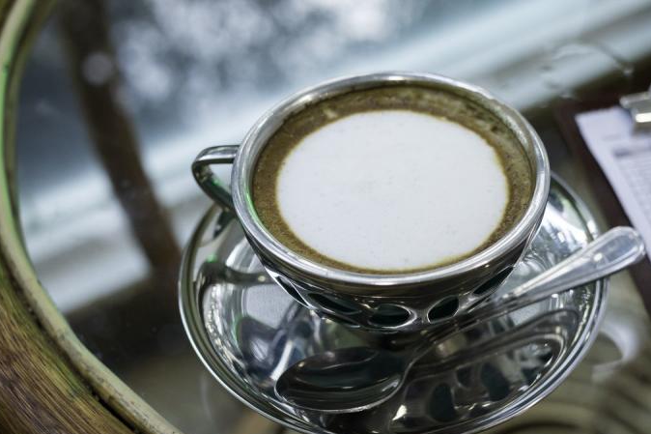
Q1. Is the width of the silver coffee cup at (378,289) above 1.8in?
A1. Yes.

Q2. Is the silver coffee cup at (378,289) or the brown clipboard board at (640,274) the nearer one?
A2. The nearer one is the silver coffee cup.

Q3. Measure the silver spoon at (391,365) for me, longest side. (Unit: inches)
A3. I'd say 5.3in.

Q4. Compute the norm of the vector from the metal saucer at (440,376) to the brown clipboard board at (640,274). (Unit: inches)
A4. My estimate is 3.5in.

